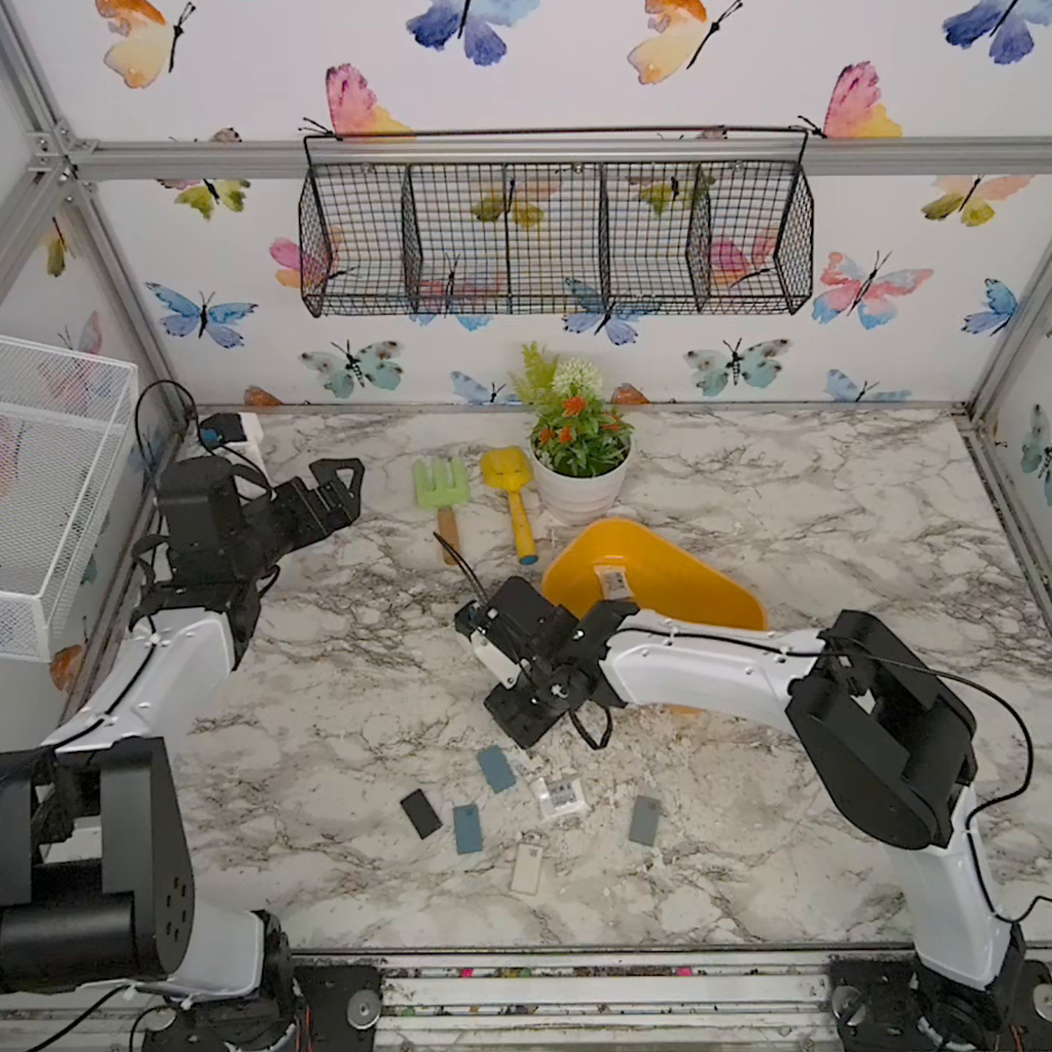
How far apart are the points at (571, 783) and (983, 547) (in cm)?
62.0
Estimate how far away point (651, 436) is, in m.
1.211
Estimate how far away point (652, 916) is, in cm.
80.8
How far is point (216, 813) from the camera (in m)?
0.870
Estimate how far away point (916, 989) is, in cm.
74.5
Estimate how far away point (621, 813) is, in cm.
87.0
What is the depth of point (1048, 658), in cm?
98.3
